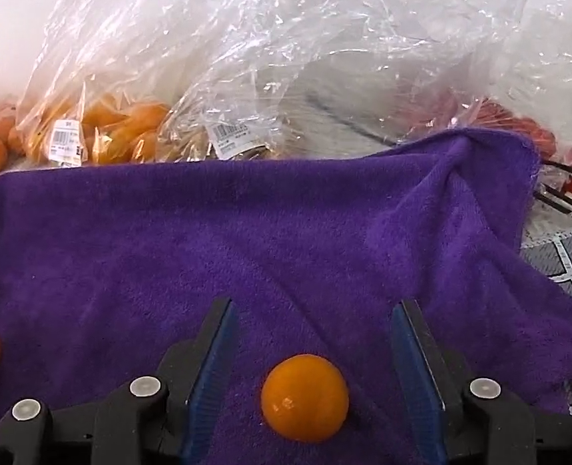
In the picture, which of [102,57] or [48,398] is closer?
[48,398]

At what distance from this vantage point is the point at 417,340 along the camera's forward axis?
92 mm

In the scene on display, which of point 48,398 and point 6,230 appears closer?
point 48,398

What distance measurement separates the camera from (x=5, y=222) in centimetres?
24.6

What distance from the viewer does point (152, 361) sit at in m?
0.182

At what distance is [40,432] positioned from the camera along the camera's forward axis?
62mm

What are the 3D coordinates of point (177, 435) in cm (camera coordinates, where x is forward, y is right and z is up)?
(7.0, -2.1, -3.9)

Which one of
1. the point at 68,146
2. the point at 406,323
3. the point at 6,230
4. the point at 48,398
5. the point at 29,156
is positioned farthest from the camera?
the point at 29,156

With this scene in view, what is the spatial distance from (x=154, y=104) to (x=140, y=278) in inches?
6.42

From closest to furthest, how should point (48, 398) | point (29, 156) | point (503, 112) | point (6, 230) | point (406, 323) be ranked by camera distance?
point (406, 323) → point (48, 398) → point (6, 230) → point (503, 112) → point (29, 156)

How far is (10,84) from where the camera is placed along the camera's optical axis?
379mm

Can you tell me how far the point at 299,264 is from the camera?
0.221 meters

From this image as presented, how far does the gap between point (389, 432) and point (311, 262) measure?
0.102 meters

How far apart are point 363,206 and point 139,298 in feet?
0.455

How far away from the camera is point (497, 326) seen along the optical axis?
0.151 metres

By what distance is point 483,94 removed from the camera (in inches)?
9.16

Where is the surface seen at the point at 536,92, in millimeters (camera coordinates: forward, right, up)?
(273, 202, 112)

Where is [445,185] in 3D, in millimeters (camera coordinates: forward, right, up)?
(217, 89, 26)

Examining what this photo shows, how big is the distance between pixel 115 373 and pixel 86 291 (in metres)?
0.061

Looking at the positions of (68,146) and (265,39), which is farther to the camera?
(68,146)

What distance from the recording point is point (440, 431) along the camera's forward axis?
0.225 feet

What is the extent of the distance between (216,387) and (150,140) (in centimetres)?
25.7

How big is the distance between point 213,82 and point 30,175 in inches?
5.96
